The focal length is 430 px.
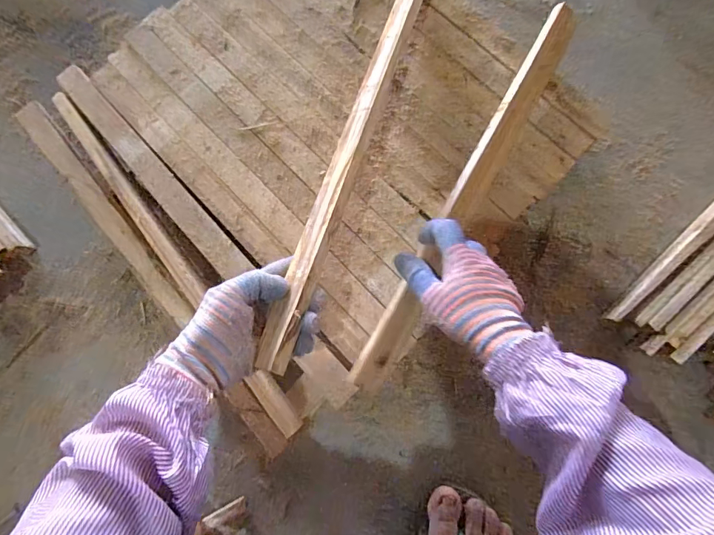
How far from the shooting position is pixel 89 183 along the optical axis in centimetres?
50.5

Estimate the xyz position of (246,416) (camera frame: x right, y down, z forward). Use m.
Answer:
(-0.126, 0.169, 0.494)

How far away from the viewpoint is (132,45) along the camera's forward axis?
0.533 metres

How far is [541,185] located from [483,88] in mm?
135

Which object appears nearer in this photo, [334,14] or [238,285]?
[238,285]

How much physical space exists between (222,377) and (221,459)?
0.204 metres

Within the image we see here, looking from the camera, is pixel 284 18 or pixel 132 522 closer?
pixel 132 522

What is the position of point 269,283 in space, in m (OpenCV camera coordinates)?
(-0.076, 0.013, 0.371)

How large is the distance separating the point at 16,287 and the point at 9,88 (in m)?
0.301

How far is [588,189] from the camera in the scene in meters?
0.553

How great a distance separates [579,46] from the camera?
1.966ft

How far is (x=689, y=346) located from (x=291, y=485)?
47.4 cm

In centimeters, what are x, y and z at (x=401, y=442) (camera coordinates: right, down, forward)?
(5.0, 19.7, 50.5)

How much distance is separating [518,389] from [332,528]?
307 mm

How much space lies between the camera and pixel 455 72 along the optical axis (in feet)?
1.711

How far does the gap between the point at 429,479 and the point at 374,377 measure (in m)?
0.153

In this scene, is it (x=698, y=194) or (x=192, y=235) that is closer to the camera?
(x=192, y=235)

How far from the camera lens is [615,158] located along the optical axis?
554 mm

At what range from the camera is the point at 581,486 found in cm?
30.4

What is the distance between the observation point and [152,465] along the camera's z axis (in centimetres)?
27.7

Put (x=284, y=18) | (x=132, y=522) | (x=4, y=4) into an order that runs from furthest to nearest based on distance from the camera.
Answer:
(x=4, y=4) > (x=284, y=18) > (x=132, y=522)

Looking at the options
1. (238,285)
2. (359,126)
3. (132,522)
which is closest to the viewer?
(132,522)

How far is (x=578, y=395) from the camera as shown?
314mm
